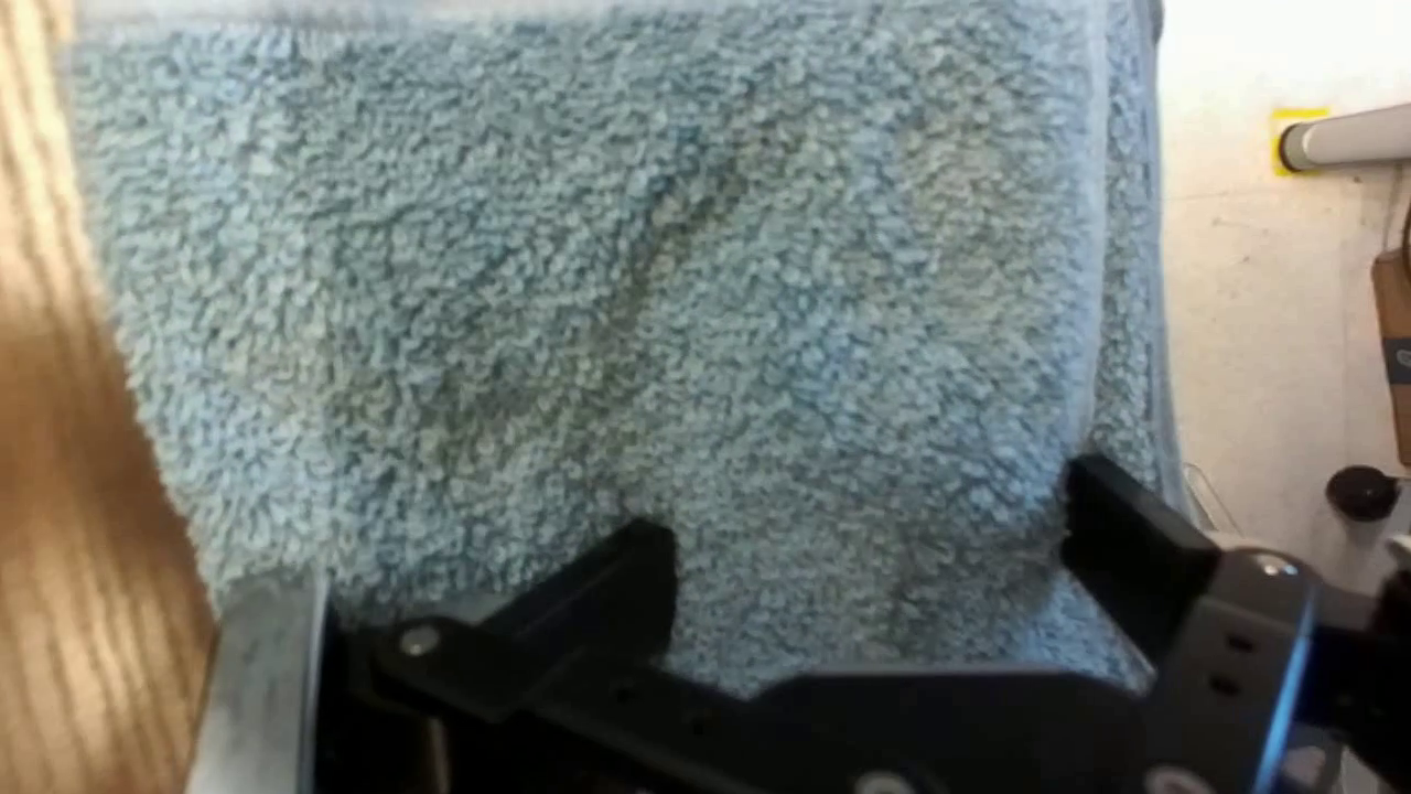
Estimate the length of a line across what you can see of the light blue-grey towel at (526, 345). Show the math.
True size ≈ 17.4 cm
Edges: (122, 345), (1161, 345)
Size in the image = 1161 - 122 = 1039 px
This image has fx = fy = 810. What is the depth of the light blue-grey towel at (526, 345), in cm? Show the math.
Distance = focal length * true size / size in the image = 810 * 17.4 / 1039 = 13.6 cm
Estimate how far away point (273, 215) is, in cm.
12.0
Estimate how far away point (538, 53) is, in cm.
12.7
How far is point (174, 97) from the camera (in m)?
0.118
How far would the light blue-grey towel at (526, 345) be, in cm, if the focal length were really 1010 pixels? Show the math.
Distance = focal length * true size / size in the image = 1010 * 17.4 / 1039 = 16.9 cm
